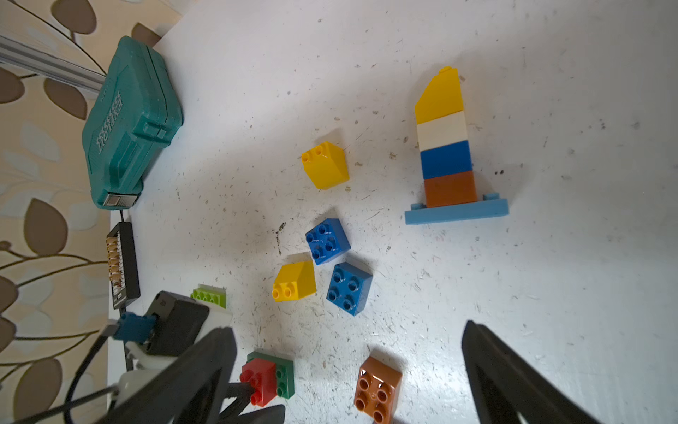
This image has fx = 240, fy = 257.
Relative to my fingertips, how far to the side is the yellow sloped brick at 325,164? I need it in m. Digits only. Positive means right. -0.020
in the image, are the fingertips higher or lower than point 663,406 higher
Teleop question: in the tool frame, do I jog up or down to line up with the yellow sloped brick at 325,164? up
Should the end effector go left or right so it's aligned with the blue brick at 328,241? left
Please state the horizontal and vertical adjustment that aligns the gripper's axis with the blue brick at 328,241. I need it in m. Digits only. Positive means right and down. -0.016, 0.036
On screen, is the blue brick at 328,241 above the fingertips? yes
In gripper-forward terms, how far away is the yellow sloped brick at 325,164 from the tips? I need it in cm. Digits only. 15.2
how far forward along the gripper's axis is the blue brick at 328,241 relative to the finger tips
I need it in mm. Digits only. 120
